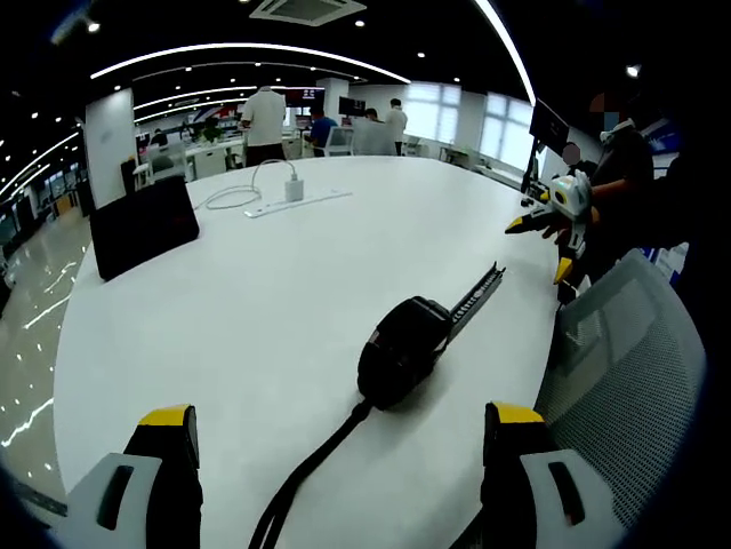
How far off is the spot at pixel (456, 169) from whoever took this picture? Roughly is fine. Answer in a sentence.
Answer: Looking through the camera, the spot at pixel (456, 169) is about 145 centimetres away.
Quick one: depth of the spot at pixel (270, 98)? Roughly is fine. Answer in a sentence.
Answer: The spot at pixel (270, 98) lies at roughly 215 centimetres from the camera.
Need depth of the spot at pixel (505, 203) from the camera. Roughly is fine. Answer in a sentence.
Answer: The estimated depth of the spot at pixel (505, 203) from the camera is 90 centimetres.
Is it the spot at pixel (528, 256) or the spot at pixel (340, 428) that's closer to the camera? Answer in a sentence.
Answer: Of the spot at pixel (340, 428) and the spot at pixel (528, 256), the one nearer the lens is the spot at pixel (340, 428).
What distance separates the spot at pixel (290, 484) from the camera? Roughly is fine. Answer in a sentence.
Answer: In camera coordinates, the spot at pixel (290, 484) has a depth of 14 centimetres.
